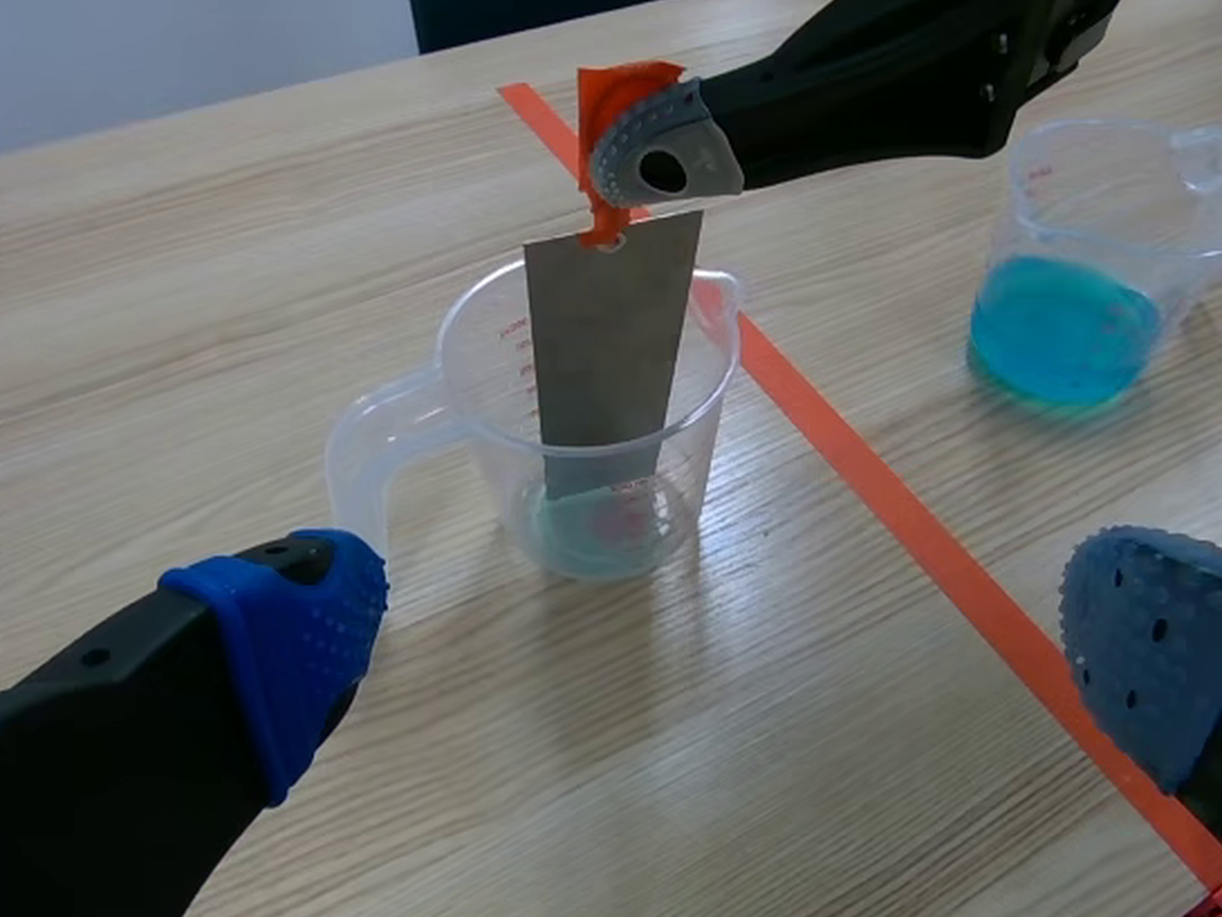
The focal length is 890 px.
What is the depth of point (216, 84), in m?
1.003
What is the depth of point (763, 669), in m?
0.296
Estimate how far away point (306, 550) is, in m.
0.096
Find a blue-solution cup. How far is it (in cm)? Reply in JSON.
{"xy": [1128, 211], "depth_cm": 36.8}
